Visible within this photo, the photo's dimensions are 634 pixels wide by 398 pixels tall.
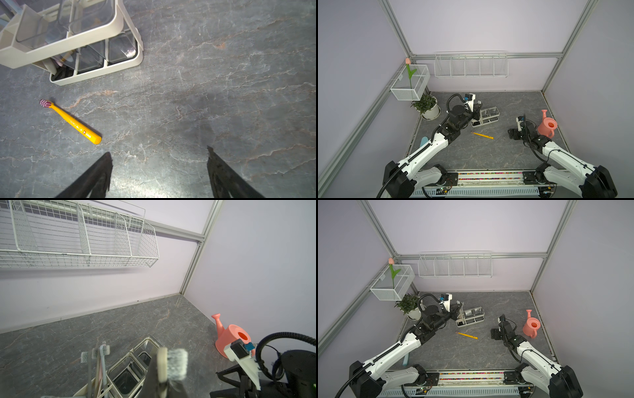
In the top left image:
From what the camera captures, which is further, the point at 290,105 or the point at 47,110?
the point at 47,110

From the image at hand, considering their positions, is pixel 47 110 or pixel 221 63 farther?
pixel 47 110

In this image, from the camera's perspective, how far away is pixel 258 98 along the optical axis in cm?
17.2

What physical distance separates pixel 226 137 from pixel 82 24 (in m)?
0.268

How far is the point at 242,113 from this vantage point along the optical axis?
17.2 centimetres

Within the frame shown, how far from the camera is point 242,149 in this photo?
6.29 inches

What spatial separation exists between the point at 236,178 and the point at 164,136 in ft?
0.414

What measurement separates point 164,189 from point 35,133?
30.8cm

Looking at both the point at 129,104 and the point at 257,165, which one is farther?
the point at 129,104

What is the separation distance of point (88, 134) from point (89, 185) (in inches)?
6.51

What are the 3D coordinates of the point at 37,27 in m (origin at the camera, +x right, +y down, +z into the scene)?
(-0.204, -0.108, 0.186)

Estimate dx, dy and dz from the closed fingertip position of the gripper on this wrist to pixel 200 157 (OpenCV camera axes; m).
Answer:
(0.063, 0.036, 0.074)

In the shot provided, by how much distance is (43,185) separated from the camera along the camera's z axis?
214mm

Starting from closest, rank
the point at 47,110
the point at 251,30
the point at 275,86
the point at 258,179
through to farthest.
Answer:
the point at 258,179 → the point at 275,86 → the point at 251,30 → the point at 47,110

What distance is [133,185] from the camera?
7.04 inches

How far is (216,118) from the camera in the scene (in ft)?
0.585

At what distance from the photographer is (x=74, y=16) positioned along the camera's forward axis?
17.0 centimetres

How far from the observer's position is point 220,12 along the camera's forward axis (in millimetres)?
228

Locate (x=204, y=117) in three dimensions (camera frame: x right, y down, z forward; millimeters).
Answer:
(75, 33, 182)

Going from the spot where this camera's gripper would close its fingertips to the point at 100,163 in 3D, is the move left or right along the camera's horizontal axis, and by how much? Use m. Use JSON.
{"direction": "left", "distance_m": 0.044}

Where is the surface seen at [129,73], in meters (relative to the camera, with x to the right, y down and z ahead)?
(-0.062, -0.045, 0.239)

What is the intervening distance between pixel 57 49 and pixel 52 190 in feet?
0.780

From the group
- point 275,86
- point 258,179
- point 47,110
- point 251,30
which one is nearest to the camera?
point 258,179

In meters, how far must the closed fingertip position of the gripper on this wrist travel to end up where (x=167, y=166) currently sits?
0.097

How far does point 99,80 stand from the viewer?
25.3 cm

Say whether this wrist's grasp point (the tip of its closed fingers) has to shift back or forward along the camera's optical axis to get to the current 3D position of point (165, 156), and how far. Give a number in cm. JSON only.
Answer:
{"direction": "forward", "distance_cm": 8.4}

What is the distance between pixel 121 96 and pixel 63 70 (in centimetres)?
16.3
